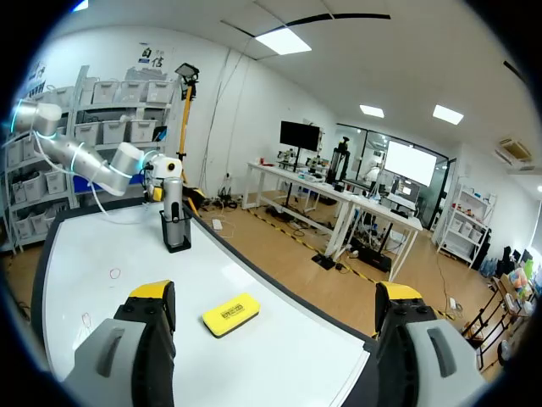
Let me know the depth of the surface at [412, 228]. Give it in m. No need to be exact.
1.3
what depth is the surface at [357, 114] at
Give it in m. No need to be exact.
4.5
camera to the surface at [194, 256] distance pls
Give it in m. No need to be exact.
0.4
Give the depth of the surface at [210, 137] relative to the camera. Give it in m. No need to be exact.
2.5
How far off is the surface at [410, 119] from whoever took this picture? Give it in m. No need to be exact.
3.2
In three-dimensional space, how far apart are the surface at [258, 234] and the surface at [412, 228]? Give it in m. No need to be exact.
1.7
